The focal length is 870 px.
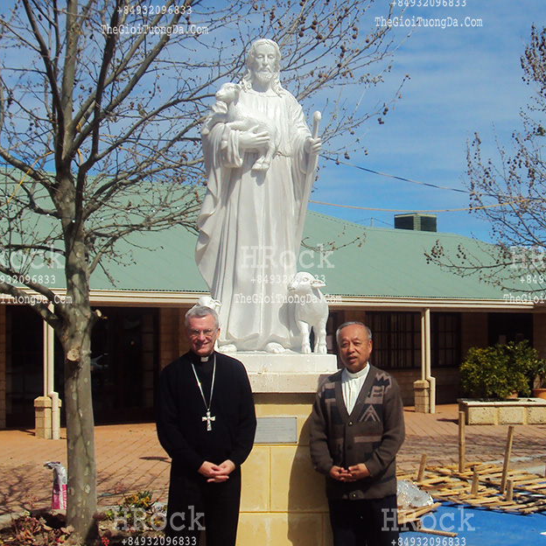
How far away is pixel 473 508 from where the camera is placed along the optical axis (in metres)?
9.14

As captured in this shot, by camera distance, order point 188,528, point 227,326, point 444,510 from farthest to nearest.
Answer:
point 444,510, point 227,326, point 188,528

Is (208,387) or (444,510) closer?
(208,387)

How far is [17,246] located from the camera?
7518mm

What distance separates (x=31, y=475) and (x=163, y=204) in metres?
4.57

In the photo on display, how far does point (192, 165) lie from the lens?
7.75 metres

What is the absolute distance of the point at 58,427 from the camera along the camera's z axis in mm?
14092

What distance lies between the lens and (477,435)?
15.2 m

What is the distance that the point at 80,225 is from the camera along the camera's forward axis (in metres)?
7.29

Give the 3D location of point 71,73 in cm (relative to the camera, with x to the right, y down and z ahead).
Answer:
(-170, -168, 735)

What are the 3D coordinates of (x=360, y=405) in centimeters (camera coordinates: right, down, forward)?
(48, 73, 477)

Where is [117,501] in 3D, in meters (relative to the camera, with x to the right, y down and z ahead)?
(-1.62, 2.39, 9.13)

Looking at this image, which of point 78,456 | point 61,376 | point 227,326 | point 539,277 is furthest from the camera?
point 539,277

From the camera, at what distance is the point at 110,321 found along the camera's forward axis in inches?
670

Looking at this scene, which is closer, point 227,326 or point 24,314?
point 227,326

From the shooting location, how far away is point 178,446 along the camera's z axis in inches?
182

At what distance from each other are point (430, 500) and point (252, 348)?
14.1 ft

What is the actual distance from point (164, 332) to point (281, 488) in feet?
39.8

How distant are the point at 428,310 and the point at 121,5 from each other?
12831 millimetres

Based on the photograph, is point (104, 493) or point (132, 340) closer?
point (104, 493)

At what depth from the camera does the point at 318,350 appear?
18.2 feet

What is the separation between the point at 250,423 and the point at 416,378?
1642 centimetres

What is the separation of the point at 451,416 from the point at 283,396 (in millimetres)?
13553
